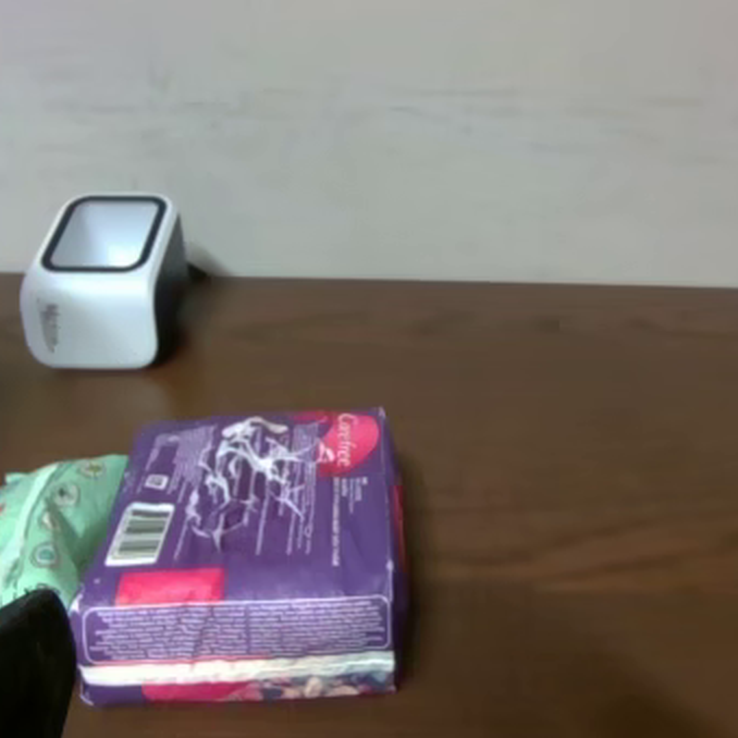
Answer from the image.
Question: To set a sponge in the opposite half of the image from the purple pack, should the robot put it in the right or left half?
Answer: right

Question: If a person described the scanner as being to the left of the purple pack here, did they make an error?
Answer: no

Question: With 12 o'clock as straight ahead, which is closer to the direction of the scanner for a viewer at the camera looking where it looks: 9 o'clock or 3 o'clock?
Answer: 9 o'clock

